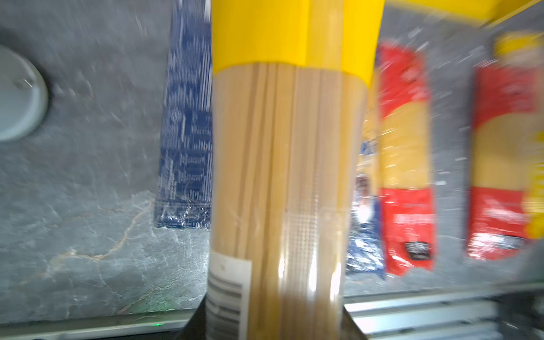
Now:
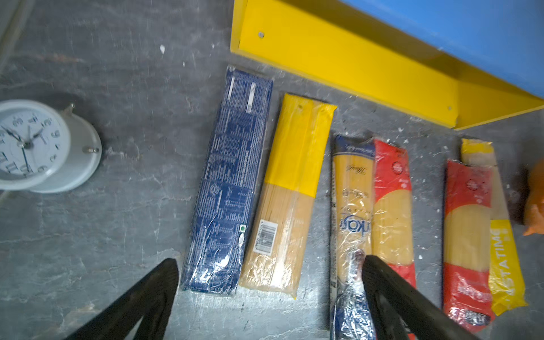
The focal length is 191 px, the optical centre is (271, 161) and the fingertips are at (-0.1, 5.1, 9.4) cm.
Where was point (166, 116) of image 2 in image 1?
[115, 43]
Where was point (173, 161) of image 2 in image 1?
[133, 95]
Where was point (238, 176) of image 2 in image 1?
[203, 97]
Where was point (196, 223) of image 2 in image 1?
[161, 155]
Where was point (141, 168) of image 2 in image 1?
[97, 106]
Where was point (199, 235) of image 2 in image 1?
[165, 168]
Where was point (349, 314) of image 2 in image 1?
[352, 243]
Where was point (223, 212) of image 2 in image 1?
[189, 140]
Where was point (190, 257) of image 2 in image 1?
[159, 193]
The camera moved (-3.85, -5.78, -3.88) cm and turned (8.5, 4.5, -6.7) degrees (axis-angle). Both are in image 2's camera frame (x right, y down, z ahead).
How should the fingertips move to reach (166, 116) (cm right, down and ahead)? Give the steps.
Match in image 1: (115, 43)
Lens distortion: small
Corrected for the turn = (115, 43) rotated by (-8.5, -4.5, 6.7) degrees = (117, 56)
Shift in y = 56 - 116 = -60 px
Pixels from centre = 56 - 161 = -105 px
Depth = (focal length * move down - pixels from centre * move ahead) / shift = (191 * (-5.78) - (-105) * (-3.88)) / (-60) = (-1103.98 - 407.4) / (-60) = -1511.38 / (-60) = 25.2 cm
Right of the camera: about -14.0 cm
Down from the camera: about -5.5 cm
Offset = (right, down, depth) - fingertips = (-14.0, -5.5, 25.2) - (-0.1, 5.1, 9.4) = (-13.9, -10.6, 15.8) cm
Would closing now pinch that exact spot? no
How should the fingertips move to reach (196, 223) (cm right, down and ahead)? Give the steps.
Match in image 1: (161, 155)
Lens distortion: small
Corrected for the turn = (161, 155) rotated by (-8.5, -4.5, 6.7) degrees = (140, 169)
Shift in x = 140 - 196 = -56 px
Pixels from centre = 140 - 271 = -131 px
Depth = (focal length * move right - pixels from centre * move ahead) / shift = (191 * (-3.85) - (-131) * (-3.88)) / (-56) = (-735.35 - 508.28) / (-56) = -1243.63 / (-56) = 22.2 cm
Right of the camera: about -8.8 cm
Down from the camera: about 6.7 cm
Offset = (right, down, depth) - fingertips = (-8.8, 6.7, 22.2) - (-0.1, 5.1, 9.4) = (-8.7, 1.6, 12.8) cm
Would closing now pinch that exact spot? no
